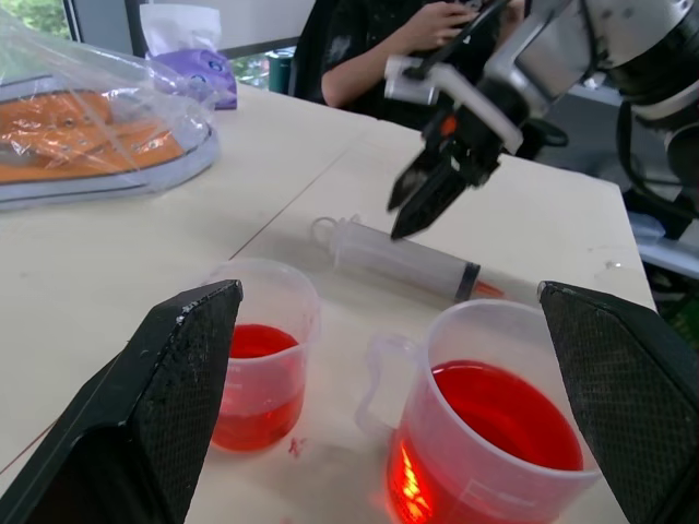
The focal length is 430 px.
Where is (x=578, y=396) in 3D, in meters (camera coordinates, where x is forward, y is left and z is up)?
(0.085, -0.045, -0.026)

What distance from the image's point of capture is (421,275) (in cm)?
36.2

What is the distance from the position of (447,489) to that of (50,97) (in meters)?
0.45

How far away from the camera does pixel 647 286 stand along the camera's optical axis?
421 millimetres

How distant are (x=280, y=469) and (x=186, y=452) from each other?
0.18m

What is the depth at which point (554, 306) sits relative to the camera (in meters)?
0.09

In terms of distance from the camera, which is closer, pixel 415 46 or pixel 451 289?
pixel 451 289

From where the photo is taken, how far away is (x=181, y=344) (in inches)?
2.71

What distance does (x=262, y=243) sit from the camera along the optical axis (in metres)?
0.39

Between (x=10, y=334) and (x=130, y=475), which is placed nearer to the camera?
(x=130, y=475)

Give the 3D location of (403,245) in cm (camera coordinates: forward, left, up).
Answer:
(36.6, -4.4, 1.7)

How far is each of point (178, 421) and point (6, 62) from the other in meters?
0.44

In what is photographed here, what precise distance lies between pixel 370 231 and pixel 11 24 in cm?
36.0

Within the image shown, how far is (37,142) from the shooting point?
37.4cm

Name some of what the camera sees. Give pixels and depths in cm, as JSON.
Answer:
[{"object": "person", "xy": [404, 45], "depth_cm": 90.0}]

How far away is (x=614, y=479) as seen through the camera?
0.07 metres

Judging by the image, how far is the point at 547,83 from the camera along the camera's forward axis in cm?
25.7

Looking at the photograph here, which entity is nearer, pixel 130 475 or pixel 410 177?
pixel 130 475
